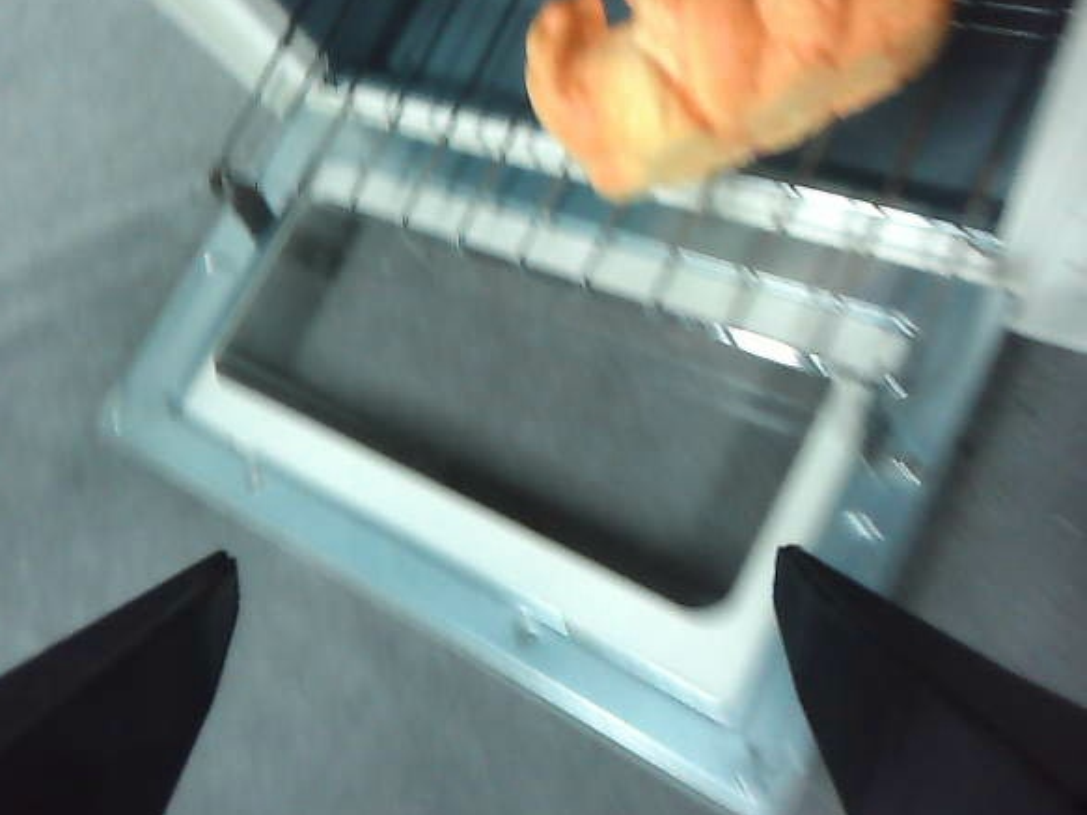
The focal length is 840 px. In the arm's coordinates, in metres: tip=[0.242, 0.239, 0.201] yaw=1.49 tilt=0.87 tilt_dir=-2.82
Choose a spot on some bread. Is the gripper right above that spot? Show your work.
Bread: pixel (743, 41)
Spot straight below the gripper: (704, 657)
Offset right in the image ≈ 0.039 m
Offset up in the image ≈ 0.129 m
Image right, in the arm's axes = (cos(yaw), sin(yaw)) = (cos(1.49), sin(1.49)) = (0.081, 0.997)
Image up, in the arm's axes = (-sin(yaw), cos(yaw)) = (-0.997, 0.081)
Move = offset right × image right + offset up × image up = 0.039 × (0.081, 0.997) + 0.129 × (-0.997, 0.081) = (-0.125, 0.049) m
Goal = tip + move = (0.242, 0.239) + (-0.125, 0.049) = (0.117, 0.288) m
Distance to move = √((-0.125)² + 0.049²) = 0.134 m
Lined up (within 0.02 m)? 0.134 ≥ 0.02, so no
